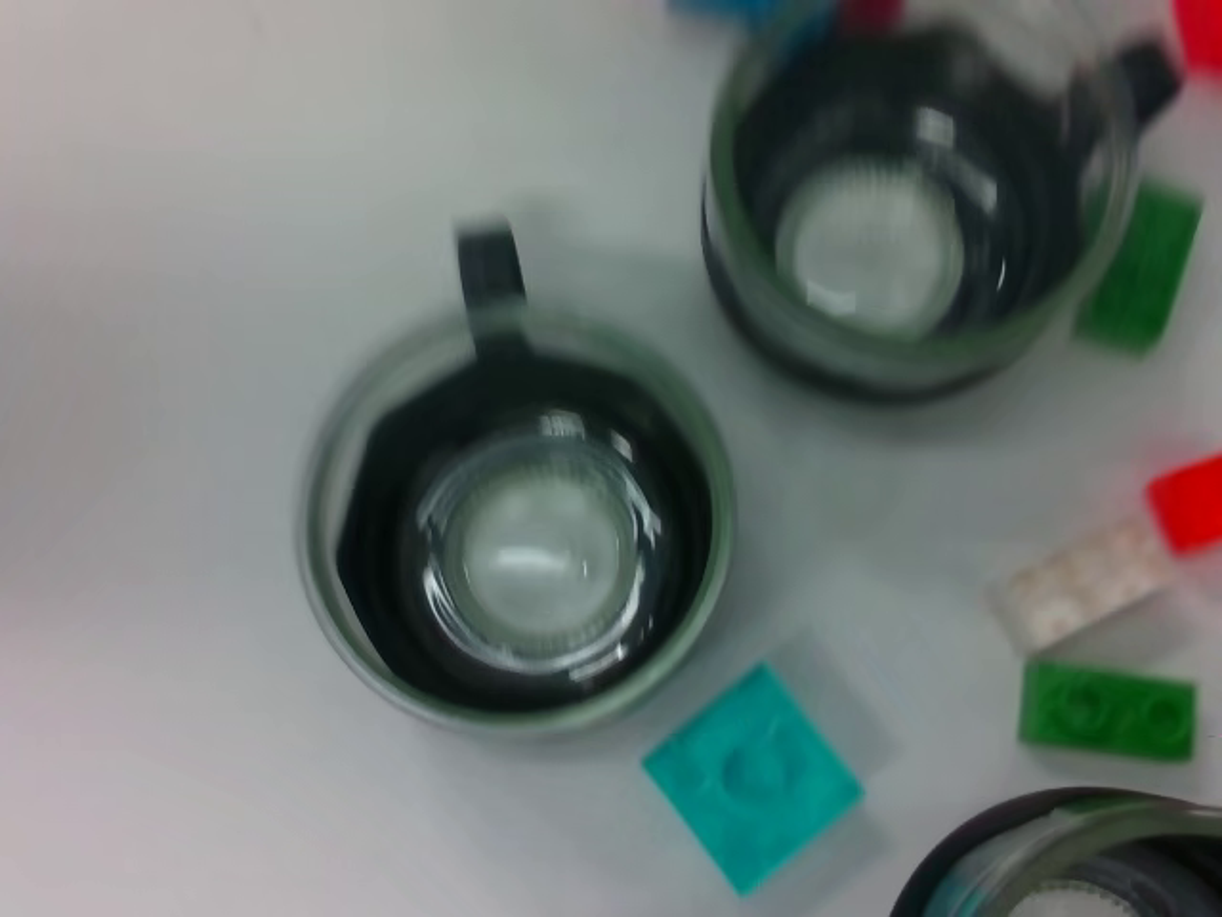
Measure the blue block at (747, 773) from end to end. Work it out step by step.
True span ≈ 3.2 cm
Opposite edges: (701, 714), (803, 845)
Apparent span = √((803 - 701)² + (845 - 714)²) = 166 px
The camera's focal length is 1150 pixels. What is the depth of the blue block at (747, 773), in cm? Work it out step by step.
Distance from the camera = focal length × true span / apparent span = 1150 × 3.2 / 166 = 22.2 cm
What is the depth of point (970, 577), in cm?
24.5
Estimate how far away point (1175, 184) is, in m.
0.261
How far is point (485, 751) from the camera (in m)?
0.240
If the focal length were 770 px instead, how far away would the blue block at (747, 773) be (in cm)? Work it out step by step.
Distance from the camera = focal length × true span / apparent span = 770 × 3.2 / 166 = 14.8 cm
